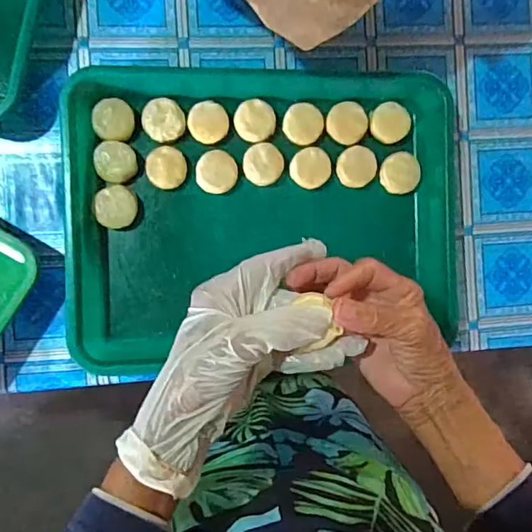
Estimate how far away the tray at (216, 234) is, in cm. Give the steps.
Edges: (66, 221), (457, 221)
Actual size ≈ 38.1 cm
Size in pixels = 457 - 66 = 391 px
Focal length ≈ 530 px
Distance = focal length * actual size / size in pixels = 530 * 38.1 / 391 = 51.6 cm
